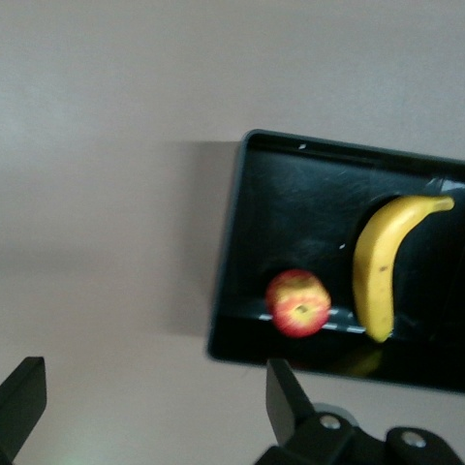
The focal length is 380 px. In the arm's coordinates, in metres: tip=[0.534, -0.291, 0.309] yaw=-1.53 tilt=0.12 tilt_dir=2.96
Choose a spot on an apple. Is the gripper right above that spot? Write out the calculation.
Apple: pixel (297, 300)
Where the gripper would land: (177, 234)
Error right in the picture ~ 0.135 m
Error up in the picture ~ -0.064 m
Picture right, in the arm's axes = (cos(yaw), sin(yaw)) = (cos(-1.53), sin(-1.53)) = (0.041, -0.999)
Picture up, in the arm's axes = (-sin(yaw), cos(yaw)) = (0.999, 0.041)
Move = error right * picture right + error up * picture up = 0.135 * (0.041, -0.999) + (-0.064) * (0.999, 0.041) = (-0.058, -0.137) m
New position = tip + move = (0.534, -0.291) + (-0.058, -0.137) = (0.476, -0.428) m
Length of the move = sqrt((-0.058)**2 + (-0.137)**2) = 0.149 m
Lined up (within 0.02 m)? 0.149 >= 0.02, so no
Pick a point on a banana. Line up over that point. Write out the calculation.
Banana: pixel (387, 227)
Where the gripper would land: (177, 234)
Error right in the picture ~ 0.241 m
Error up in the picture ~ 0.013 m
Picture right, in the arm's axes = (cos(yaw), sin(yaw)) = (cos(-1.53), sin(-1.53)) = (0.041, -0.999)
Picture up, in the arm's axes = (-sin(yaw), cos(yaw)) = (0.999, 0.041)
Move = error right * picture right + error up * picture up = 0.241 * (0.041, -0.999) + 0.013 * (0.999, 0.041) = (0.023, -0.240) m
New position = tip + move = (0.534, -0.291) + (0.023, -0.240) = (0.557, -0.531) m
Length of the move = sqrt(0.023**2 + (-0.240)**2) = 0.241 m
Lined up before moving (within 0.02 m)? 0.241 >= 0.02, so no
